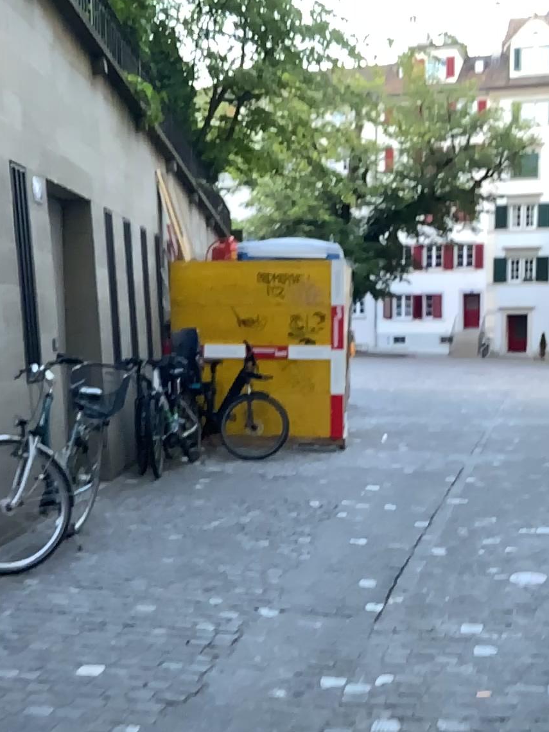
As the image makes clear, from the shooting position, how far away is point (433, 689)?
142 inches

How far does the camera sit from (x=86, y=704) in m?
3.45

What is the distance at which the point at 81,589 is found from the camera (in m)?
5.01

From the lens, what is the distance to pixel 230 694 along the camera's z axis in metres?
3.60

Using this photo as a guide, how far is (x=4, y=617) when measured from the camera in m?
4.48

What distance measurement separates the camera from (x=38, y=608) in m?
4.65
